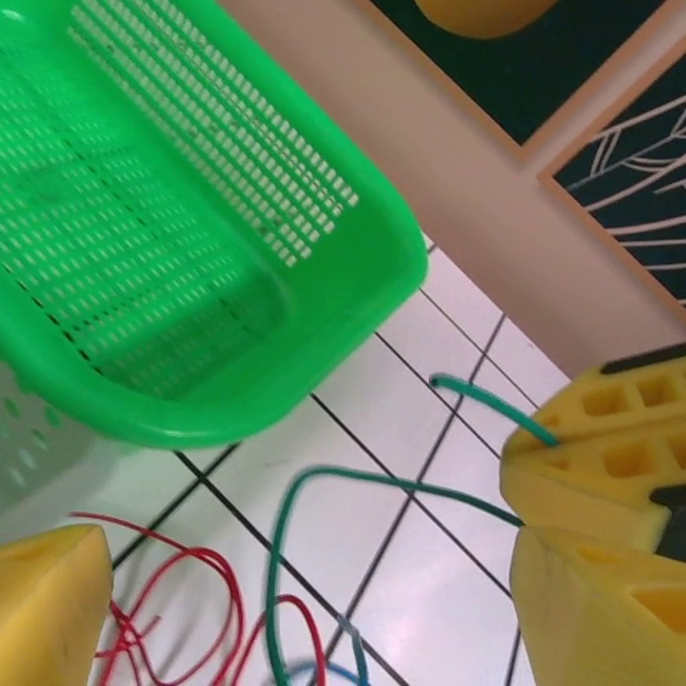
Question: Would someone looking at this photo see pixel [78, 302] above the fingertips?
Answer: Yes.

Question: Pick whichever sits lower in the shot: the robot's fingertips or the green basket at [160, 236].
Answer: In the shot, the robot's fingertips appear lower than the green basket at [160, 236].

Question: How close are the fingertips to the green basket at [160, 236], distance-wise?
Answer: The green basket is 29.6 centimeters away.

